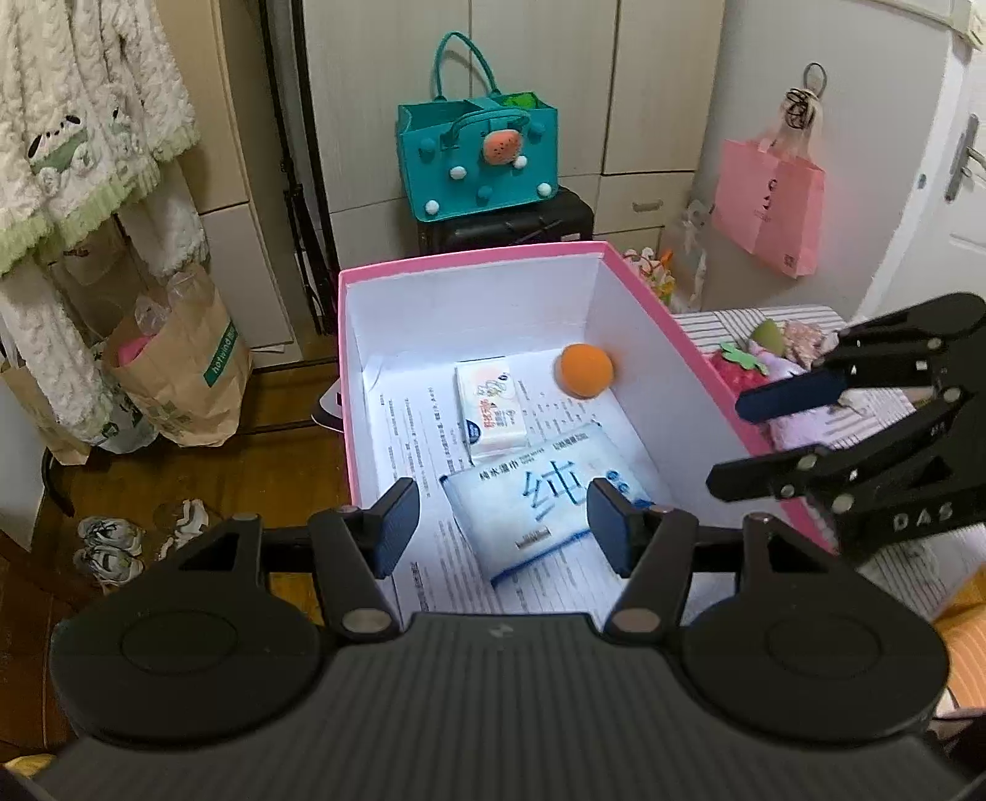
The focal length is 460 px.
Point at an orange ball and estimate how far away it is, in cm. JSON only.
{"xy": [583, 365], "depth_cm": 35.4}
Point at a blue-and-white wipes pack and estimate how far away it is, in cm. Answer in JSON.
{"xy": [518, 507], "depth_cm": 28.3}
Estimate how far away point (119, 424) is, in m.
0.787
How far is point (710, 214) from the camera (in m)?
1.152
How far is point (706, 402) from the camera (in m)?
0.254
